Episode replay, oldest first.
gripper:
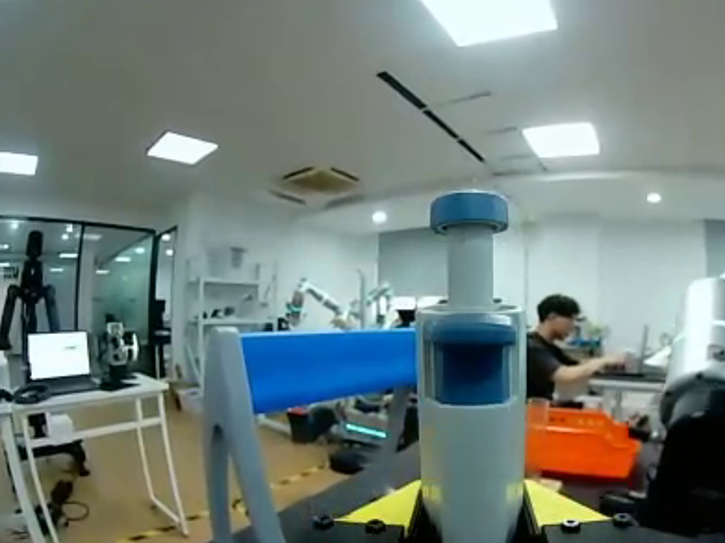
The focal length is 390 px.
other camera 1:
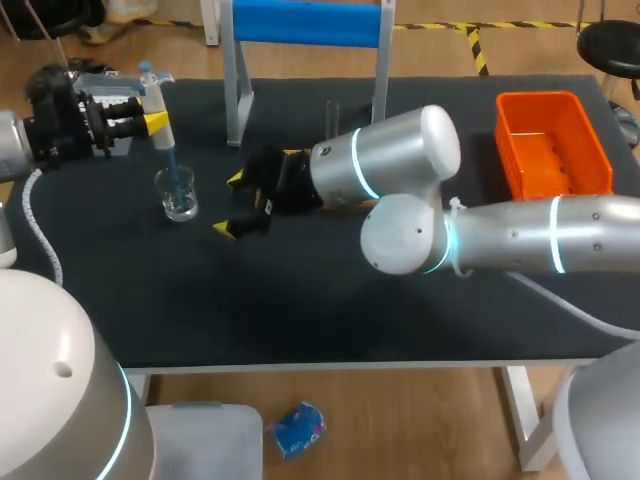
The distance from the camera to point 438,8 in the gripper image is 1.65 m.
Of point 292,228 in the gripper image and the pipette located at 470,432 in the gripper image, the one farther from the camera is point 292,228 in the gripper image.
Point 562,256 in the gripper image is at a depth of 4.97 m.
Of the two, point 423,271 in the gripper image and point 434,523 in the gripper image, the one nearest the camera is point 434,523 in the gripper image.
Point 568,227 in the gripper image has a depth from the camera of 4.97 m.
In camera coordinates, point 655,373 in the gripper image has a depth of 1.64 m.
